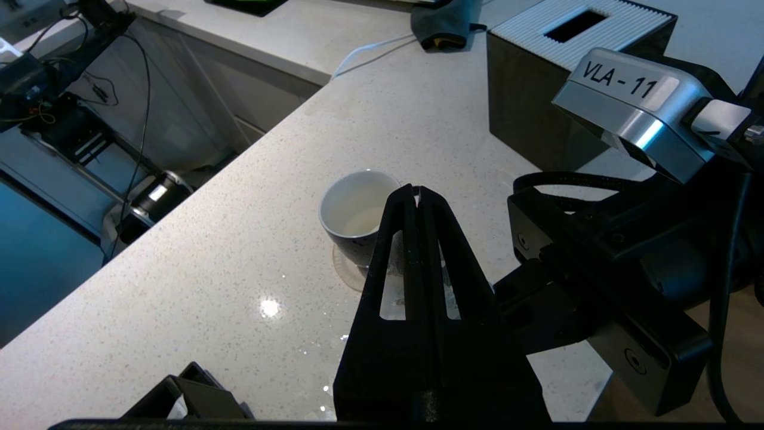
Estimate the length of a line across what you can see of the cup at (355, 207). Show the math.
True span ≈ 9.4 cm
Edges: (339, 248), (370, 170)
Apparent span = √((370 - 339)² + (248 - 170)²) = 84 px
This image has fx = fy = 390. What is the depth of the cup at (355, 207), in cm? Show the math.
Depth = focal length × true span / apparent span = 390 × 9.4 / 84 = 43.6 cm
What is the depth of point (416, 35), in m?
0.706
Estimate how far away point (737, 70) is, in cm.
52.6
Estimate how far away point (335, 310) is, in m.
0.446
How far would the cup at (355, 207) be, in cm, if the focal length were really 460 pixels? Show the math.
Depth = focal length × true span / apparent span = 460 × 9.4 / 84 = 51.5 cm
